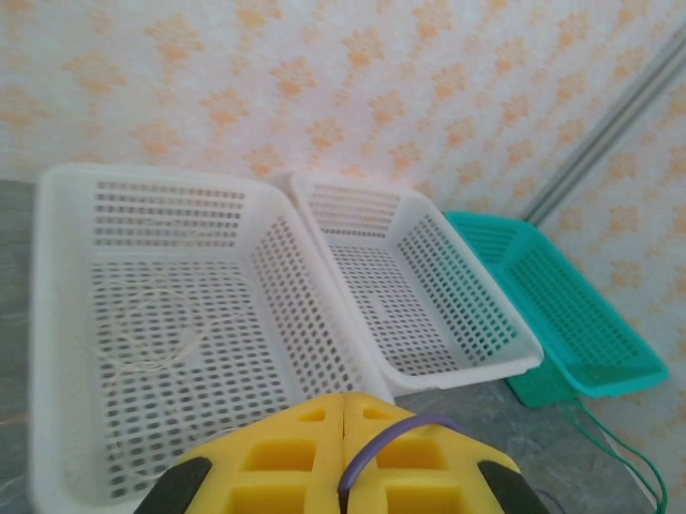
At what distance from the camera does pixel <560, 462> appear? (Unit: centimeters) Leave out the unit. 55.2
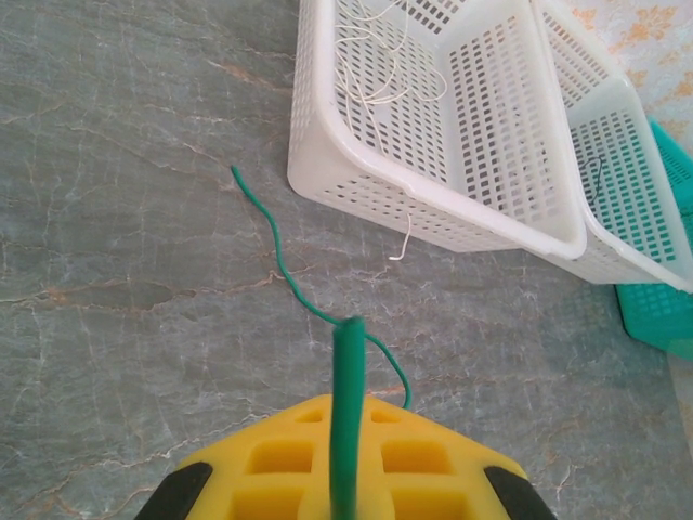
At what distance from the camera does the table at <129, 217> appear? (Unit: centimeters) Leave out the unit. 24.4
